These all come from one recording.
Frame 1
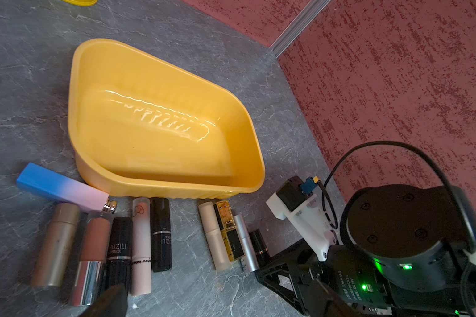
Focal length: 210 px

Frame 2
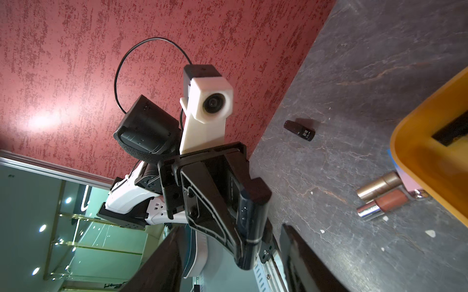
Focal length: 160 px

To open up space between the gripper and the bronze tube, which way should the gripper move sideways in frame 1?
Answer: right
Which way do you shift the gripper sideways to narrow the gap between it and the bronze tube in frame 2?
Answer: right
